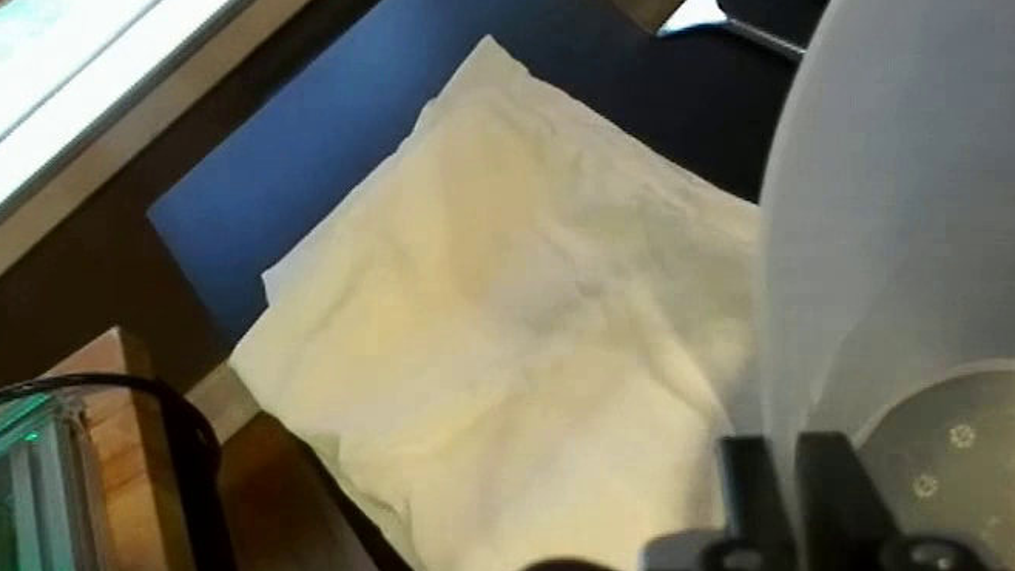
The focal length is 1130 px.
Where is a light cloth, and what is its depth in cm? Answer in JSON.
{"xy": [495, 349], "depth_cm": 59.4}
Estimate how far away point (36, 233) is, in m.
1.335
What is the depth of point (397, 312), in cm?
63.1
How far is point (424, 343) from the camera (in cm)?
61.6
